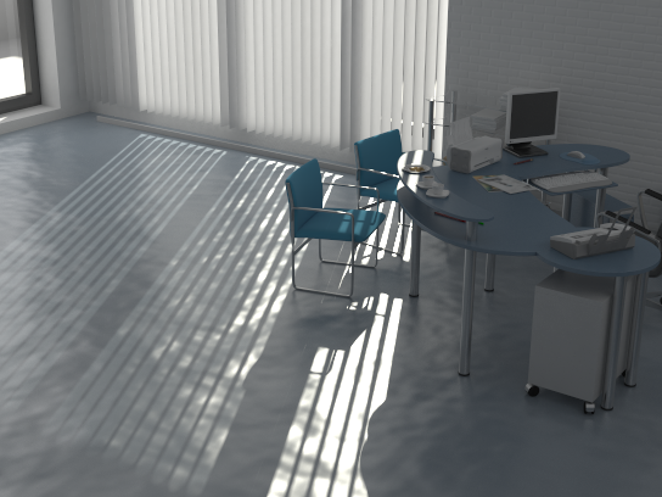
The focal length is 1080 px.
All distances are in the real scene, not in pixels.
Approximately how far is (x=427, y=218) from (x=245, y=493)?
6.00 feet

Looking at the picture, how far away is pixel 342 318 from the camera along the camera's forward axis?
6.33 meters

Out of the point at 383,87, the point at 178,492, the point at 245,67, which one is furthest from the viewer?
the point at 245,67

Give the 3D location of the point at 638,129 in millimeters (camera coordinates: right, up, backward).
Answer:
(2161, 834, -7522)

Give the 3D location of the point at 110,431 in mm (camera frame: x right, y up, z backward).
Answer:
(-1042, -865, -5136)

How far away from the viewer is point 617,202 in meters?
7.04

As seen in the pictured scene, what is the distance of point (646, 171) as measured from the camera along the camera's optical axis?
7576 millimetres

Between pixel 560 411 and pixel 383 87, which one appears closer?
pixel 560 411

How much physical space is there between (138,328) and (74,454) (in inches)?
53.0

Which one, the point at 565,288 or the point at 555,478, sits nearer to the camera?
the point at 555,478

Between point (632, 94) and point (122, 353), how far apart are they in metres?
3.96

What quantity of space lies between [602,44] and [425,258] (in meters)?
1.98

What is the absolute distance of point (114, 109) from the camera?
10.8 m

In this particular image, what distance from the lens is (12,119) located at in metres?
10.2

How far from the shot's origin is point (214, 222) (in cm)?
789

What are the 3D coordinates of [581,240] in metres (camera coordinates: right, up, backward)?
(1.21, 0.04, -5.18)

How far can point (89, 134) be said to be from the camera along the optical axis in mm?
10137

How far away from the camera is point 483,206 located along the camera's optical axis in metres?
5.90

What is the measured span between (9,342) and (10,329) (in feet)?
0.58

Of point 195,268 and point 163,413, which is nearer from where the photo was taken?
point 163,413

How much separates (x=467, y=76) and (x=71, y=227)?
3.14m

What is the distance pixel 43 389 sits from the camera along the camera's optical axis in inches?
218

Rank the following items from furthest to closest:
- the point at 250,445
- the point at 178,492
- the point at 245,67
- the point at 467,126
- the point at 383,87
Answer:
the point at 245,67, the point at 383,87, the point at 467,126, the point at 250,445, the point at 178,492
